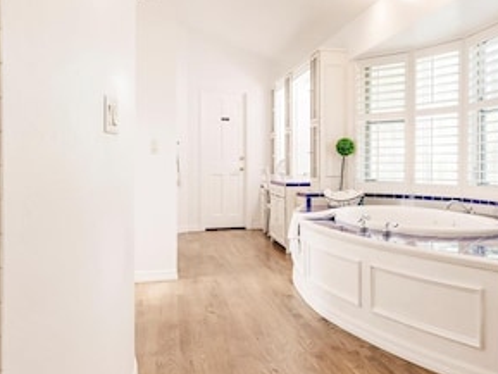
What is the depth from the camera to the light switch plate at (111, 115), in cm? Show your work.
Opposite edges: (110, 95), (110, 134)
True size across the line of sight: about 13.9 cm
Apparent size = 134 - 95 = 39 px
Focal length: about 510 px
Distance from the camera = focal length * true size / apparent size = 510 * 13.9 / 39 = 181.8 cm
